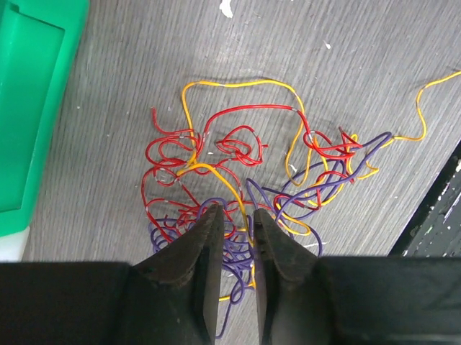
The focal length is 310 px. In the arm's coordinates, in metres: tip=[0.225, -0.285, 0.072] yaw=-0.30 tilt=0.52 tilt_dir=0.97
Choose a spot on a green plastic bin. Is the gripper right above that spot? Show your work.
Green plastic bin: at (7, 41)
Going straight down, the gripper lands at: (223, 170)
Offset right in the picture ≈ -0.085 m
Offset up in the picture ≈ 0.076 m
Picture right, in the arm's axes = (cos(yaw), sin(yaw)) = (cos(-0.30), sin(-0.30)) = (0.955, -0.296)
Picture up, in the arm's axes = (-sin(yaw), cos(yaw)) = (0.296, 0.955)
Move = offset right · picture right + offset up · picture up = -0.085 · (0.955, -0.296) + 0.076 · (0.296, 0.955) = (-0.059, 0.098) m
Goal = tip + move = (0.225, -0.285) + (-0.059, 0.098) = (0.166, -0.187) m
Distance to move = √((-0.059)² + 0.098²) = 0.114 m
Lined up (within 0.02 m)? 0.114 ≥ 0.02, so no
